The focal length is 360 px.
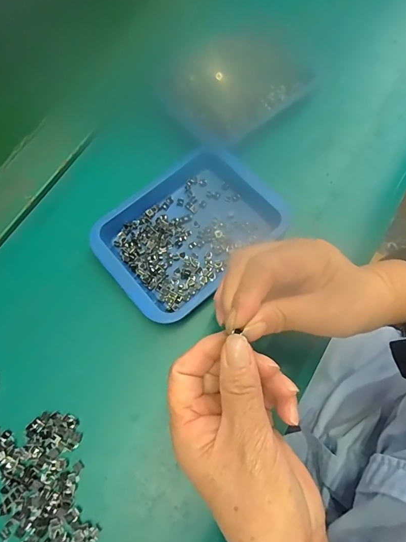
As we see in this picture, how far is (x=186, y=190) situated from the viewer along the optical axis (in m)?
0.35

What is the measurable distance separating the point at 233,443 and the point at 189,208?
0.22m

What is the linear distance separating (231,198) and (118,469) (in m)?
0.25

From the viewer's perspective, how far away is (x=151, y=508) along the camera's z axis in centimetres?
26.7

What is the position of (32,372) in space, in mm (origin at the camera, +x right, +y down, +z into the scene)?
(-144, 86, 304)

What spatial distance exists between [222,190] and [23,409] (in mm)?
259

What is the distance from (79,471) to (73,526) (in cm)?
3.6

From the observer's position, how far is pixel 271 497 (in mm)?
170

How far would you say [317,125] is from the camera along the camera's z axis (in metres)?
0.38

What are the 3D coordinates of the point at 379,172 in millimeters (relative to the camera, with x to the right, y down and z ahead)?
(178, -99, 360)

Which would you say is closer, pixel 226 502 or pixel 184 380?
pixel 226 502

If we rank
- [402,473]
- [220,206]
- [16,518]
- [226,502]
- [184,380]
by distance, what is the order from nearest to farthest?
[226,502] → [184,380] → [402,473] → [16,518] → [220,206]

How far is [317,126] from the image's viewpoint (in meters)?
0.38

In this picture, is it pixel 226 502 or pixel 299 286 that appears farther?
pixel 299 286

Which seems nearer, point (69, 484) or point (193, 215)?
point (69, 484)

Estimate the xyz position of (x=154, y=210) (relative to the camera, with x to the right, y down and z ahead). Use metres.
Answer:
(-0.047, -0.058, 0.343)

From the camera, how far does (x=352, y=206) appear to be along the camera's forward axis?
350mm

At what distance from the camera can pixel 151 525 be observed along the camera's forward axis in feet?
0.87

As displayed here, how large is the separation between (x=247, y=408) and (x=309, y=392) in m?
0.33

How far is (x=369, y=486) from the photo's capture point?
249mm

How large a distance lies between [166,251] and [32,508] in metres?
0.22

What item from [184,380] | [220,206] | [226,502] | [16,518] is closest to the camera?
[226,502]

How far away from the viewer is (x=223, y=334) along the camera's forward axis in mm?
211
